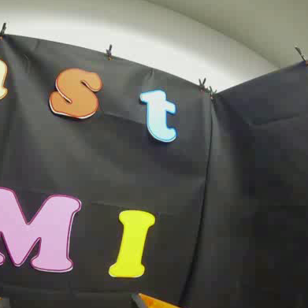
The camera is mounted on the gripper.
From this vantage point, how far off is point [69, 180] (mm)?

837 mm from the camera.

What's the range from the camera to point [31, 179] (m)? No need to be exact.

About 0.77 m from the camera.

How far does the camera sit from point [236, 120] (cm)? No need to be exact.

Somewhere near 121 cm.

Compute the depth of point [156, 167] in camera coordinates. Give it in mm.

Roughly 1039 mm from the viewpoint.

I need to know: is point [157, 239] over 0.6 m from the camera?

Yes

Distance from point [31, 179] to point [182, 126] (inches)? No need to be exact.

28 in or so.

